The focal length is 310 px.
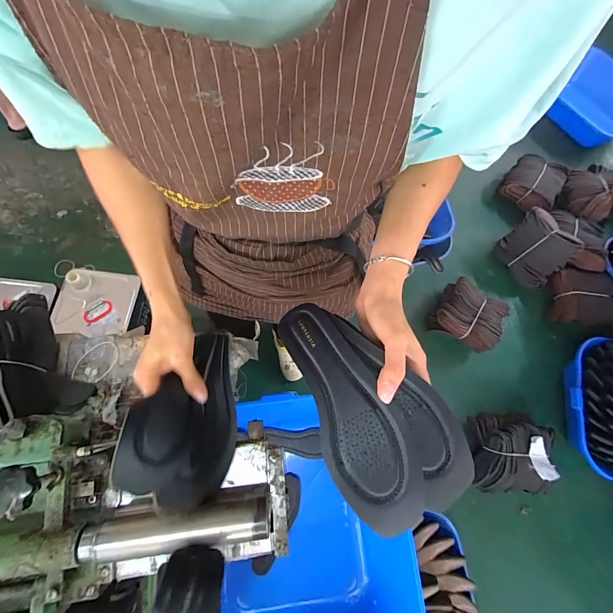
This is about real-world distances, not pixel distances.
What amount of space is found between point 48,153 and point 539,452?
2.465m

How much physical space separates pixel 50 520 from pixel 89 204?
158.4 centimetres

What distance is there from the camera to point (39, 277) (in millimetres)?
1332

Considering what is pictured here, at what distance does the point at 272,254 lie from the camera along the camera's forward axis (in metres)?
0.406

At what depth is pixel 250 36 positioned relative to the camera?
0.546 feet

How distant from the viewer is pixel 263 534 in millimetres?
310

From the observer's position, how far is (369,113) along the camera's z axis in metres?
0.193

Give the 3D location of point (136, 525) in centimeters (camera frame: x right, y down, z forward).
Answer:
(-16.6, 21.3, 30.3)

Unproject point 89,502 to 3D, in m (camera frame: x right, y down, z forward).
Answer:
(-0.236, 0.213, 0.338)

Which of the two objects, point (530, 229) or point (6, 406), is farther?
point (530, 229)

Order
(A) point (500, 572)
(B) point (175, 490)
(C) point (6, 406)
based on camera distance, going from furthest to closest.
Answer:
(A) point (500, 572) → (C) point (6, 406) → (B) point (175, 490)

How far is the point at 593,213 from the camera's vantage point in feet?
4.922

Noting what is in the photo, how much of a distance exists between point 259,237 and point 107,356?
423mm

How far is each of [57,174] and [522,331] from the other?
7.546ft

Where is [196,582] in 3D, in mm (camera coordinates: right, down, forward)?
(-94, 236, 265)

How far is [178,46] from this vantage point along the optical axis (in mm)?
134

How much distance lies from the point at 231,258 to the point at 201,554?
12.62 inches

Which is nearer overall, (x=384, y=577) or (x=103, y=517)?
(x=103, y=517)

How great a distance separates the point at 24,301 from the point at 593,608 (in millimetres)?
1942

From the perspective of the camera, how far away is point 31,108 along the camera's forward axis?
0.272 m

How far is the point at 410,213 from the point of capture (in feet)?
1.051

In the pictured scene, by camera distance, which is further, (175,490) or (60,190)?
(60,190)

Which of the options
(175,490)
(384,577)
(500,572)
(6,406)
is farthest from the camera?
(500,572)
